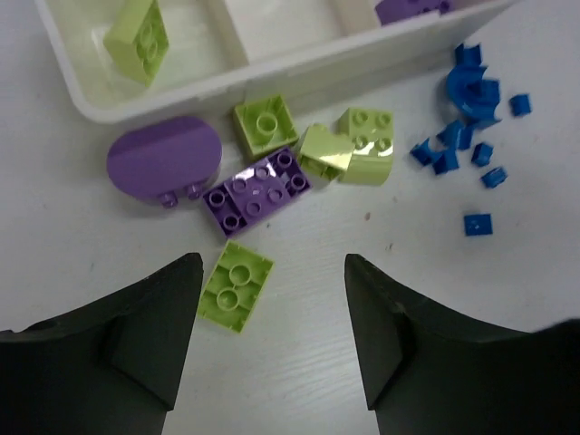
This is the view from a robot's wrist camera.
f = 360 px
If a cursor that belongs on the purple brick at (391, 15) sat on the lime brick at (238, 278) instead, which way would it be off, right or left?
left
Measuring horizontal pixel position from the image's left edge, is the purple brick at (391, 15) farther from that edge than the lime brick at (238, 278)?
yes
